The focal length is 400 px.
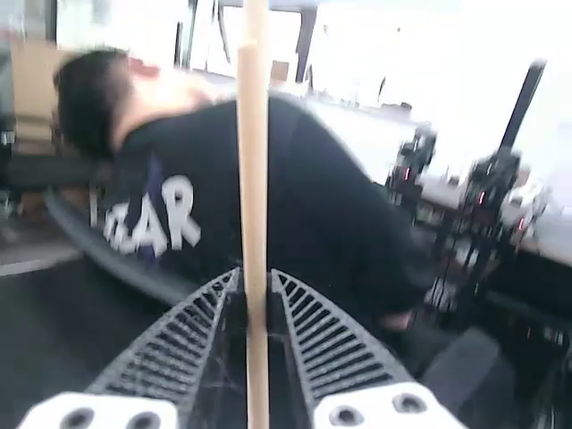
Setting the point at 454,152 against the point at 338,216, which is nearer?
the point at 338,216

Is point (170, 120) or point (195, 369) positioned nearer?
point (195, 369)

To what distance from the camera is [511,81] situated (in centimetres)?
176.1

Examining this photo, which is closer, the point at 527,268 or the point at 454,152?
the point at 527,268

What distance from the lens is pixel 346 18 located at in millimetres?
2166

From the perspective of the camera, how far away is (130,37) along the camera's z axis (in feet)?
7.620

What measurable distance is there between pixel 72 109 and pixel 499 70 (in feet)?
5.870

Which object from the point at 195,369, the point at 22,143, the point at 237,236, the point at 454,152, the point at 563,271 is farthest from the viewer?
the point at 454,152

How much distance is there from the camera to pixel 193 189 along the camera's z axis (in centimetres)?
49.5

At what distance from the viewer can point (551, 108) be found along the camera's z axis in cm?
166.4

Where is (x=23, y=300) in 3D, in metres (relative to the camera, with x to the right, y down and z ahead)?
(-0.299, 0.107, 0.473)

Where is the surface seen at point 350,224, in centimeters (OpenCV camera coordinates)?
(8.6, 2.0, 49.9)

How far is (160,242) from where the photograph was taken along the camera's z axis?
0.508 meters

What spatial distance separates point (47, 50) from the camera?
1.617 metres

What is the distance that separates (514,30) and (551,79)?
10.27 inches

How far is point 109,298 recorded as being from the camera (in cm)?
50.3

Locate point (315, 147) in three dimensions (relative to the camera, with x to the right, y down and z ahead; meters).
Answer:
(0.042, -0.072, 0.480)

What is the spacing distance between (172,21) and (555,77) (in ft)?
6.088

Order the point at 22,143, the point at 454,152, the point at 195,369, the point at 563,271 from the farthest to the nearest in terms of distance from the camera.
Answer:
the point at 454,152 → the point at 22,143 → the point at 563,271 → the point at 195,369

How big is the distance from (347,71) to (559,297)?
1.452 m

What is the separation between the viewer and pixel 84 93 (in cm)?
60.1

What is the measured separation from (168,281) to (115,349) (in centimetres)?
9.0

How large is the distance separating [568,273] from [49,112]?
194.9cm
